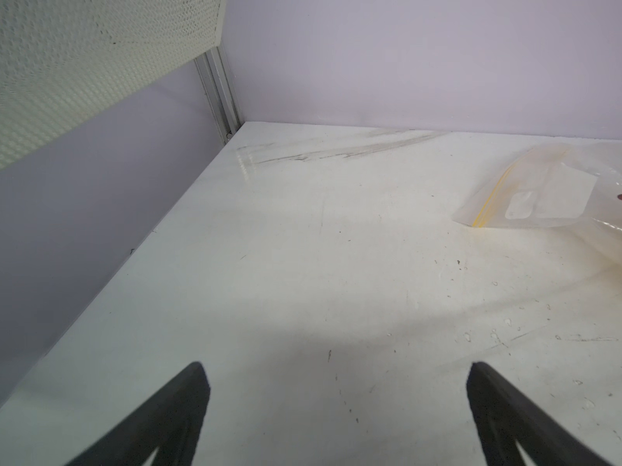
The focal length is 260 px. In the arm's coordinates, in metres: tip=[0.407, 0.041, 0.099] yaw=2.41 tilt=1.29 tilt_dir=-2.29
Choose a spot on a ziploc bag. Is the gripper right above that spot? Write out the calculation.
Ziploc bag: at (551, 191)
Where the gripper would land: (349, 433)
Error right in the picture: about 0.161 m
Error up in the picture: about 0.131 m
Picture right, in the arm's axes = (cos(yaw), sin(yaw)) = (cos(2.41), sin(2.41)) = (-0.744, 0.668)
Picture up, in the arm's axes = (-sin(yaw), cos(yaw)) = (-0.668, -0.744)
Move = error right * picture right + error up * picture up = 0.161 * (-0.744, 0.668) + 0.131 * (-0.668, -0.744) = (-0.207, 0.010) m
Target = tip + move = (0.407, 0.041) + (-0.207, 0.010) = (0.200, 0.051) m
Distance to move = sqrt((-0.207)^2 + 0.010^2) = 0.207 m
Lined up (within 0.02 m)? 0.207 >= 0.02, so no
